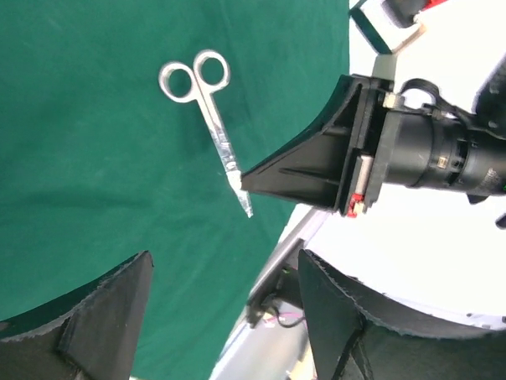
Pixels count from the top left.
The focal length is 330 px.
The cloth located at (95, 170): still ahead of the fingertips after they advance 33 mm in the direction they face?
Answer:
yes
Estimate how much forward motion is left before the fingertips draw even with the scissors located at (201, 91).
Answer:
about 153 mm
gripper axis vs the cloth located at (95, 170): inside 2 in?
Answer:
no
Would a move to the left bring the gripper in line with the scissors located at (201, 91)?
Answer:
yes
